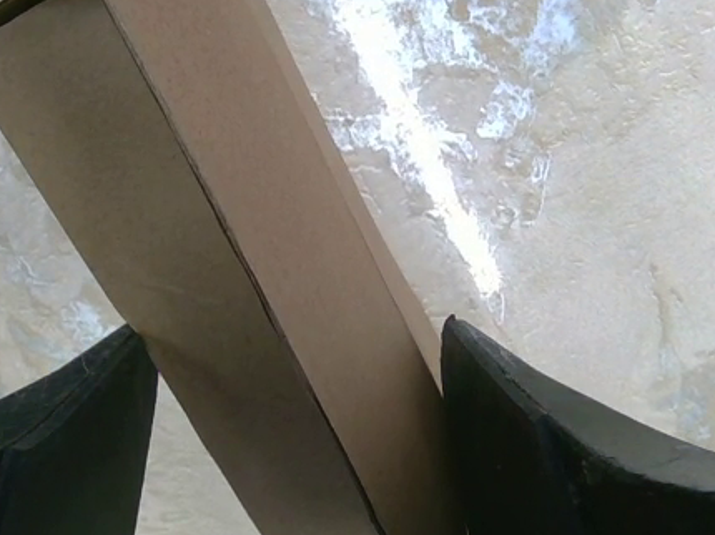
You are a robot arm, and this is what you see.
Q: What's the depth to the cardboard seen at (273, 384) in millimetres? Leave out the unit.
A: 124
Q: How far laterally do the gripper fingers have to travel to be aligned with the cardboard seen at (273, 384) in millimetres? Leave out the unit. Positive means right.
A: -5
